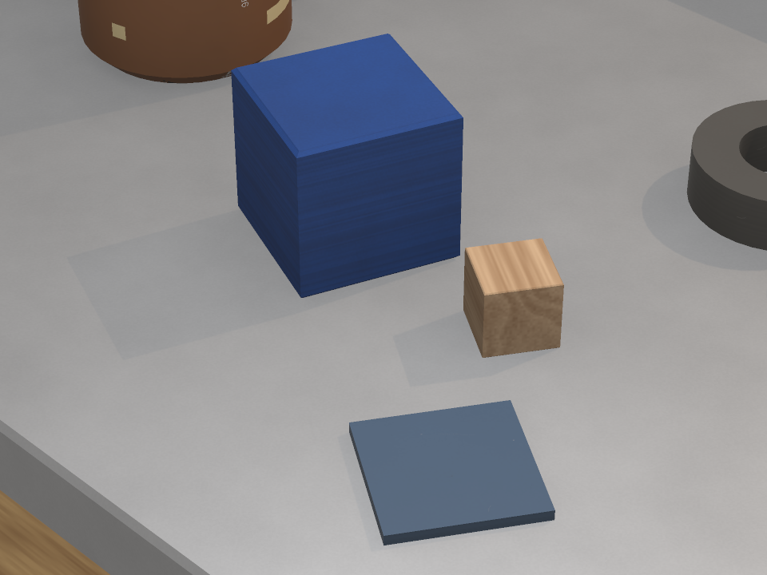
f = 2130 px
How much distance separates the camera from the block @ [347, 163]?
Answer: 0.646 m
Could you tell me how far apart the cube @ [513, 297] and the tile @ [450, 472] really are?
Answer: 0.063 m
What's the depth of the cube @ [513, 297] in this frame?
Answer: 0.635 m
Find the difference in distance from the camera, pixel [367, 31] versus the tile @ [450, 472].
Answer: 0.203 m
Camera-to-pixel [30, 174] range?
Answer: 0.727 m
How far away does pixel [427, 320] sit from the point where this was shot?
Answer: 0.662 m
